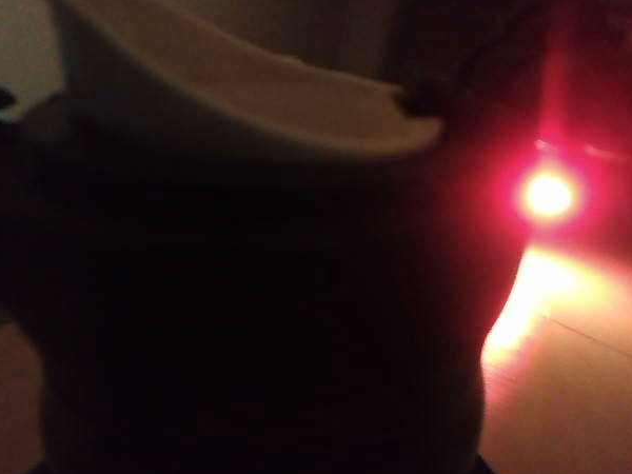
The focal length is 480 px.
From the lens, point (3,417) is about 498 millimetres away.
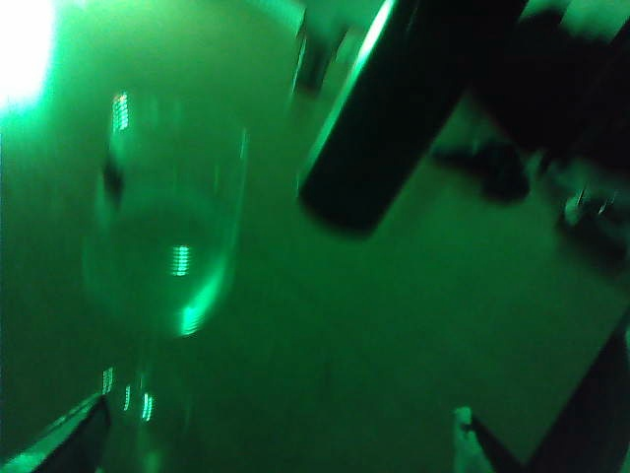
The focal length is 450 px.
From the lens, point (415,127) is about 248 millimetres away.
